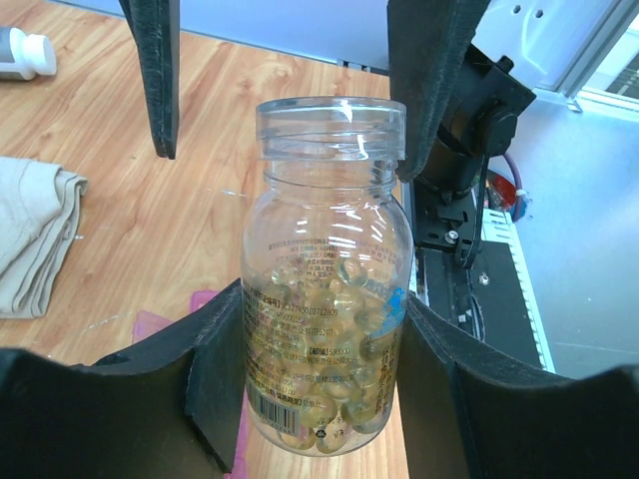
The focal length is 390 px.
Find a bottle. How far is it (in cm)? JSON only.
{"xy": [326, 241], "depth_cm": 9.4}
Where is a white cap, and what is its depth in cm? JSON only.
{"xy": [38, 54], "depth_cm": 40.8}
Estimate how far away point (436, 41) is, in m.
0.111
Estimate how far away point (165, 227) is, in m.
0.346
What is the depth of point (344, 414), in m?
0.108
